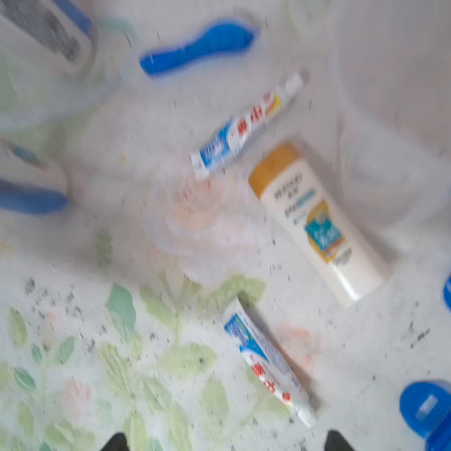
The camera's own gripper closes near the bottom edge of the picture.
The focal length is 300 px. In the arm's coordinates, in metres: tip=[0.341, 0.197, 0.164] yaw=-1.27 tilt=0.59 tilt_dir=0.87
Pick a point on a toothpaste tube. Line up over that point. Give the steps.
Toothpaste tube: at (267, 361)
Going straight down, the gripper lands at: (293, 344)
Error right in the picture ≈ -0.018 m
Error up in the picture ≈ -0.010 m
Picture right, in the arm's axes = (cos(yaw), sin(yaw)) = (cos(-1.27), sin(-1.27)) = (0.296, -0.955)
Picture up, in the arm's axes = (-sin(yaw), cos(yaw)) = (0.955, 0.296)
Move = error right * picture right + error up * picture up = -0.018 * (0.296, -0.955) + (-0.010) * (0.955, 0.296) = (-0.015, 0.014) m
New position = tip + move = (0.341, 0.197) + (-0.015, 0.014) = (0.326, 0.211) m
Length of the move = sqrt((-0.015)^2 + 0.014^2) = 0.021 m
Lined up already (within 0.02 m)? 0.021 >= 0.02, so no
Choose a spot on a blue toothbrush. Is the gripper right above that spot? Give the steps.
Blue toothbrush: at (197, 48)
Going straight down, the gripper lands at: (293, 344)
Error right in the picture ≈ -0.080 m
Error up in the picture ≈ 0.233 m
Picture right, in the arm's axes = (cos(yaw), sin(yaw)) = (cos(-1.27), sin(-1.27)) = (0.296, -0.955)
Picture up, in the arm's axes = (-sin(yaw), cos(yaw)) = (0.955, 0.296)
Move = error right * picture right + error up * picture up = -0.080 * (0.296, -0.955) + 0.233 * (0.955, 0.296) = (0.199, 0.145) m
New position = tip + move = (0.341, 0.197) + (0.199, 0.145) = (0.540, 0.342) m
Length of the move = sqrt(0.199^2 + 0.145^2) = 0.246 m
Lined up (within 0.02 m)? 0.246 >= 0.02, so no
